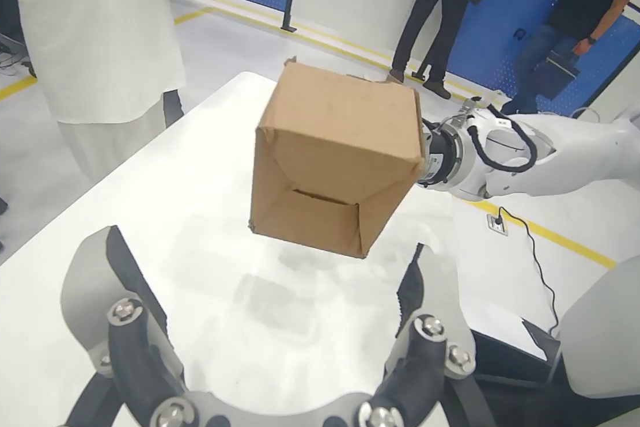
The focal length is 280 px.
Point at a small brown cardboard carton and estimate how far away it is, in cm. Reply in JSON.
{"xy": [338, 144], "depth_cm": 12.0}
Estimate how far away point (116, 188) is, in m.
0.416
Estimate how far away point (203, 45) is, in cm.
224.0
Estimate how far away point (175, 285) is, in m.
0.346
